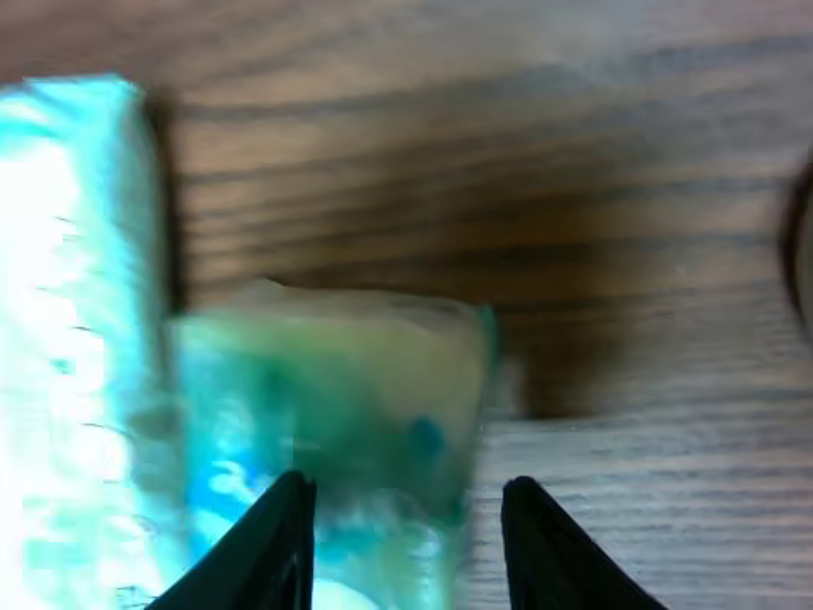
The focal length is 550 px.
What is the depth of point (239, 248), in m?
0.115
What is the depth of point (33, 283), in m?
0.093
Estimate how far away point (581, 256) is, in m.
0.103
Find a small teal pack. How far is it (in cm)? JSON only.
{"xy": [336, 426], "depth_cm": 9.2}
